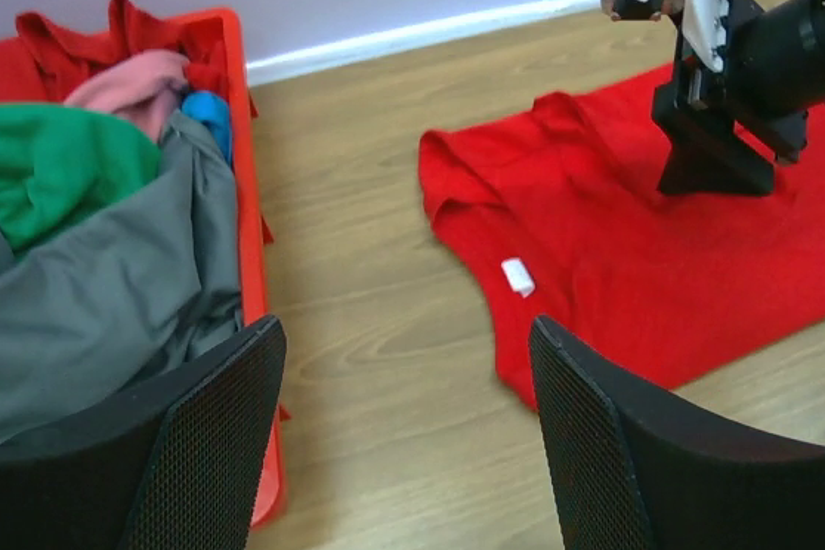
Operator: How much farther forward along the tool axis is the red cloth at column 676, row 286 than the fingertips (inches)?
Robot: 6.6 in
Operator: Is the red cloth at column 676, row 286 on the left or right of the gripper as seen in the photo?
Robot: Right
